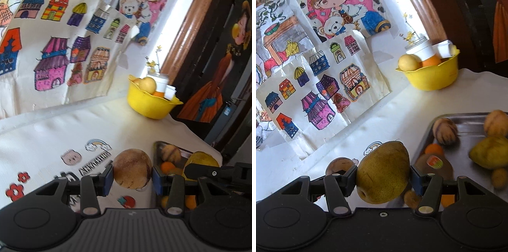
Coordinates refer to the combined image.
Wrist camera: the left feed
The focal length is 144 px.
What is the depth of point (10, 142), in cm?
19.5
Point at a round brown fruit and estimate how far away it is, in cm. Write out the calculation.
Location: (132, 168)
Endpoints: (132, 148), (132, 189)
Span in pixels = 189 - 148 = 41 px
Actual span: about 4.2 cm
Depth = focal length * actual span / span in pixels = 144 * 4.2 / 41 = 14.8 cm
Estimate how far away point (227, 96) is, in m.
1.13
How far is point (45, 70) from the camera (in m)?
0.22
